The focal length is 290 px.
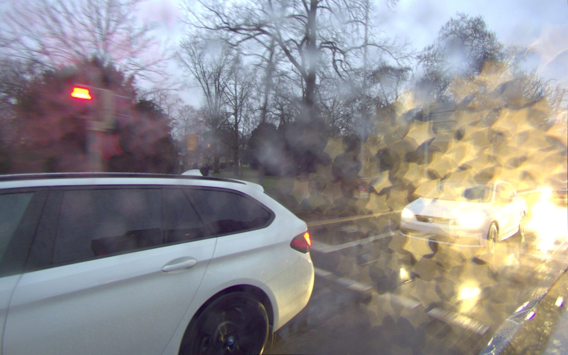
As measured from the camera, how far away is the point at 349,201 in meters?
10.7

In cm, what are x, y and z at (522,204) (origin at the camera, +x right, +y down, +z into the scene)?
(600, 72, 727)

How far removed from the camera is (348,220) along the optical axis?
9.48 meters

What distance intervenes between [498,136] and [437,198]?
1255 inches

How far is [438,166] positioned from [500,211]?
54.0ft

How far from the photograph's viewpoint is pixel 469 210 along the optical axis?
576 cm

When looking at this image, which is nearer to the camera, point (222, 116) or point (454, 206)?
point (454, 206)

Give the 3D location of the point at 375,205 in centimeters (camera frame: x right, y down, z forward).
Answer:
(369, 116, 1138)

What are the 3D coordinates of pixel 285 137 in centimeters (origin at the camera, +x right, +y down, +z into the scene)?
(95, -597, 4941)

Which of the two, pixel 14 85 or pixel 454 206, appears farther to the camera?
pixel 14 85

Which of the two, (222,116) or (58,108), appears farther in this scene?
(222,116)

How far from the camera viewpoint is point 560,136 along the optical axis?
4227cm

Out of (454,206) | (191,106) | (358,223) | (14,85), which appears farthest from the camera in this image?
(14,85)

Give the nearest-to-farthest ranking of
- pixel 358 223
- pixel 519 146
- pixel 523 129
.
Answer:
pixel 358 223 < pixel 523 129 < pixel 519 146

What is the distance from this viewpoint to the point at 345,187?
1310 cm

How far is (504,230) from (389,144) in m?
20.4

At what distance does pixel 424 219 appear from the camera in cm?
616

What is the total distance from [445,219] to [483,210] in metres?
0.68

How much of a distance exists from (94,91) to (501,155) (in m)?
36.1

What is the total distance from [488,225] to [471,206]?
0.47m

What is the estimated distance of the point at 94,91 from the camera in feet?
19.0

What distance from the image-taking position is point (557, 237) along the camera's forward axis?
7080 millimetres

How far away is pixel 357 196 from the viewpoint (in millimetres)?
12253
